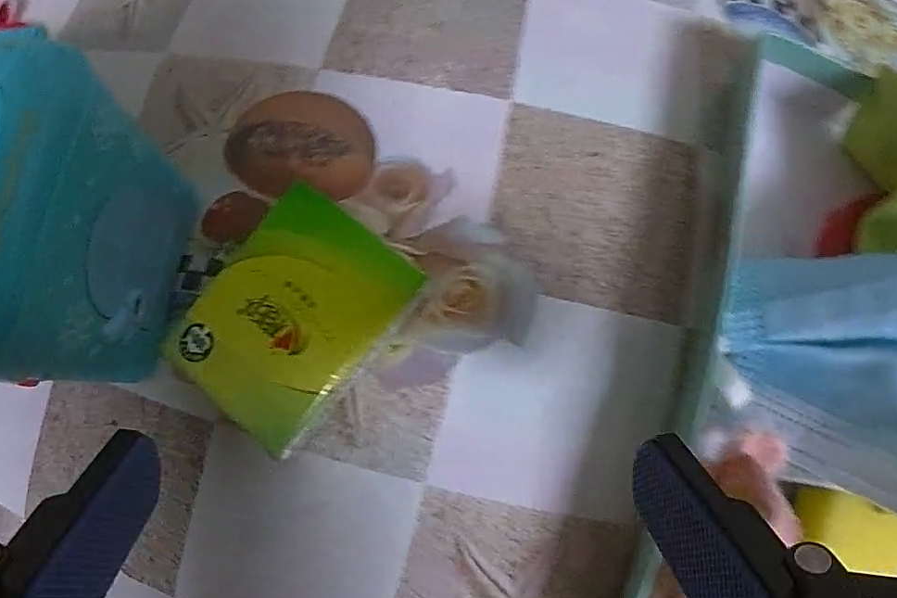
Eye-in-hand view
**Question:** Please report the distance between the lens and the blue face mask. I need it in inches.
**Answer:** 4.1

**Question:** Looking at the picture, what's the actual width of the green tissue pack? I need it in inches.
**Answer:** 2.4

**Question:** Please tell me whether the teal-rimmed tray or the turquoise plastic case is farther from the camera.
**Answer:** teal-rimmed tray

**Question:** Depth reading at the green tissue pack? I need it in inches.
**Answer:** 5.7

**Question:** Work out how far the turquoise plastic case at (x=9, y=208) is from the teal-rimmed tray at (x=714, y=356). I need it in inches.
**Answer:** 6.5

